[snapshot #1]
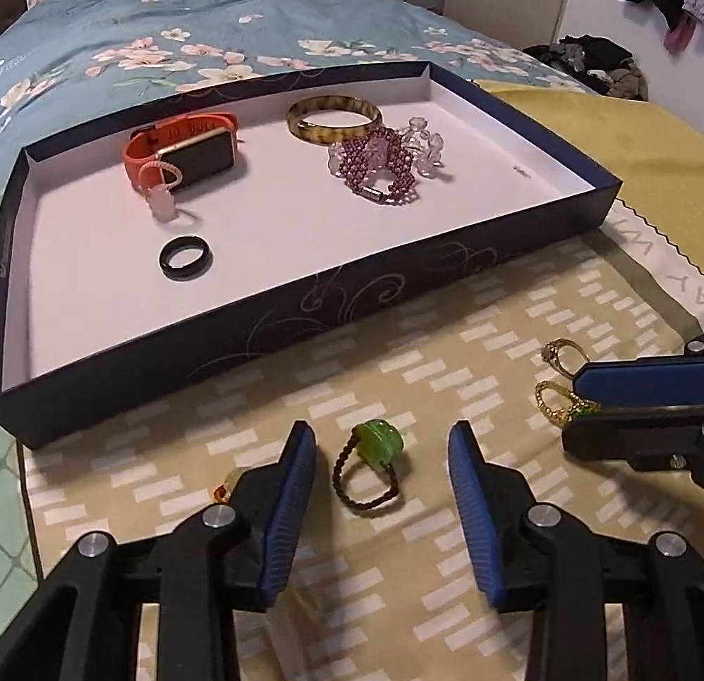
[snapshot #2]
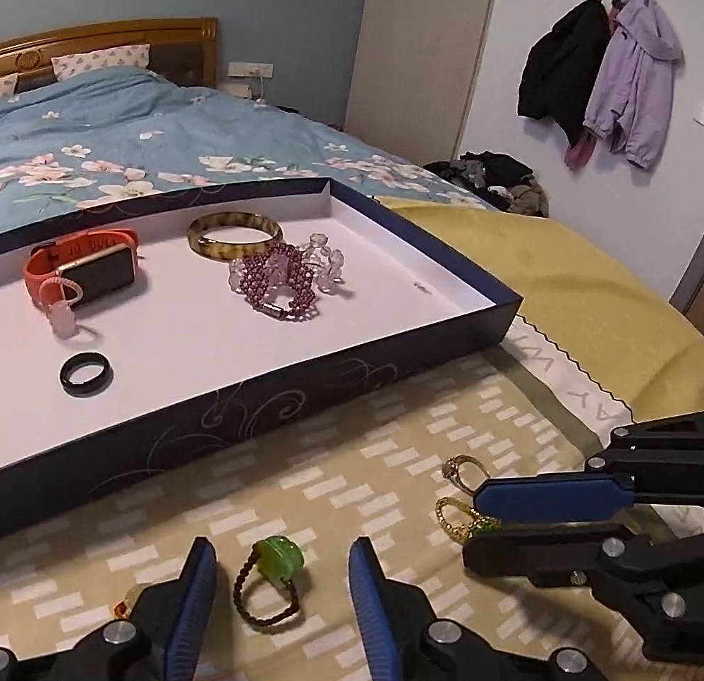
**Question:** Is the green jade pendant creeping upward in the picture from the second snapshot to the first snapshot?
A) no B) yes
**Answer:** B) yes

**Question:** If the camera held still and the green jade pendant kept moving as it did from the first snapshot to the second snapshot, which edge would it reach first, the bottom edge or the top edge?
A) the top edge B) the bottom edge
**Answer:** B) the bottom edge

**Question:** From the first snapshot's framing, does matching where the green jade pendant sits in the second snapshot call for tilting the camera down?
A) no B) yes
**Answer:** A) no

